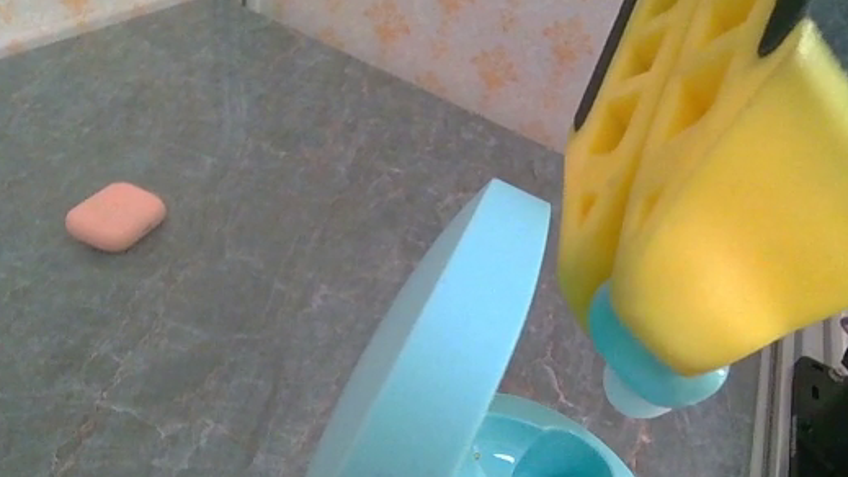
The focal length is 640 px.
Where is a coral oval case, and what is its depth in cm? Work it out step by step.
Location: (116, 216)
Edges: (81, 241), (153, 193)
Size in pixels = √((153 - 81)² + (241 - 193)²) = 87 px
Real size ≈ 5.9 cm
Distance from the camera = focal length × real size / size in pixels = 640 × 5.9 / 87 = 43.4 cm
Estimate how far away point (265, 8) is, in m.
0.790
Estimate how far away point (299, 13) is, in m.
0.781
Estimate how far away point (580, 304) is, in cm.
9.3
